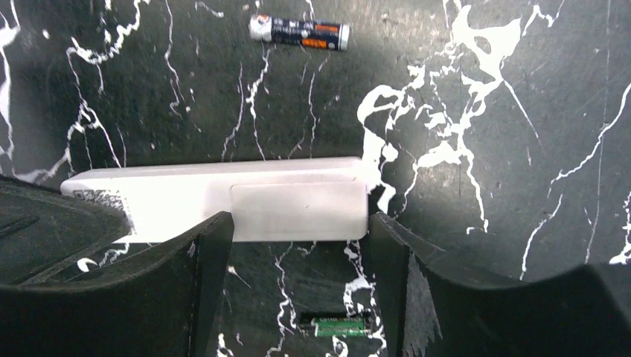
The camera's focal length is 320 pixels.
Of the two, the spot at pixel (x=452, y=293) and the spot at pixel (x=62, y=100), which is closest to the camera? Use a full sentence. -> Comparing the spot at pixel (x=452, y=293) and the spot at pixel (x=62, y=100), the smaller distance from the camera belongs to the spot at pixel (x=452, y=293).
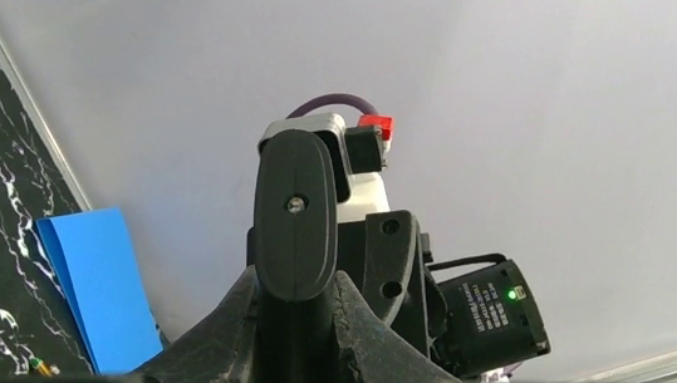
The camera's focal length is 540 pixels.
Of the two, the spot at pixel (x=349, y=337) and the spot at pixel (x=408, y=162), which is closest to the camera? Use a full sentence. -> Comparing the spot at pixel (x=349, y=337) and the spot at pixel (x=408, y=162), the smaller distance from the camera belongs to the spot at pixel (x=349, y=337).
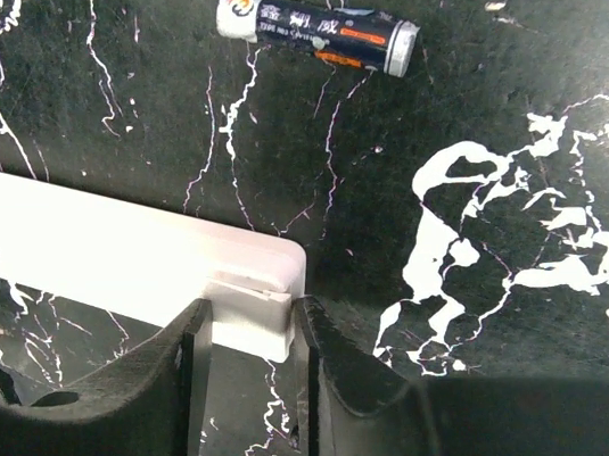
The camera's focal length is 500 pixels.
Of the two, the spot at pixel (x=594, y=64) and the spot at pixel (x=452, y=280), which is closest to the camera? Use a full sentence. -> Comparing the spot at pixel (x=594, y=64) and the spot at pixel (x=452, y=280), the smaller distance from the camera belongs to the spot at pixel (x=594, y=64).
